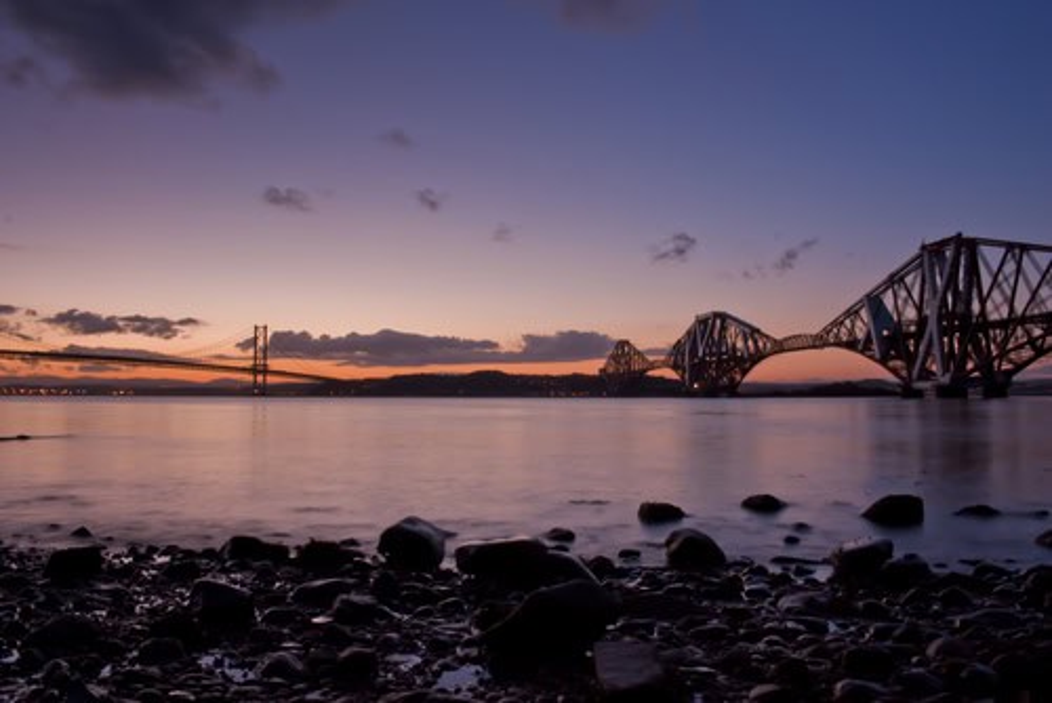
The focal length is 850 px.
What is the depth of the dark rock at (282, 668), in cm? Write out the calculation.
Edges: (260, 664), (305, 669)
True span ~ 26.7 cm
Span in pixels = sqrt((305 - 260)**2 + (669 - 664)**2) = 45 px
Distance from the camera = focal length * true span / span in pixels = 850 * 26.7 / 45 = 504.3 cm
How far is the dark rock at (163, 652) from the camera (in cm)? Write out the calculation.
Edges: (138, 651), (185, 651)
True span ~ 30.2 cm
Span in pixels = 185 - 138 = 47 px
Distance from the camera = focal length * true span / span in pixels = 850 * 30.2 / 47 = 546.2 cm
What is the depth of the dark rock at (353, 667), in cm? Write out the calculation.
Edges: (333, 665), (379, 665)
True span ~ 27.6 cm
Span in pixels = 379 - 333 = 46 px
Distance from the camera = focal length * true span / span in pixels = 850 * 27.6 / 46 = 510.0 cm
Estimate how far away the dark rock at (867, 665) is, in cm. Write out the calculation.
Edges: (840, 662), (895, 662)
True span ~ 32.5 cm
Span in pixels = 895 - 840 = 55 px
Distance from the camera = focal length * true span / span in pixels = 850 * 32.5 / 55 = 502.3 cm
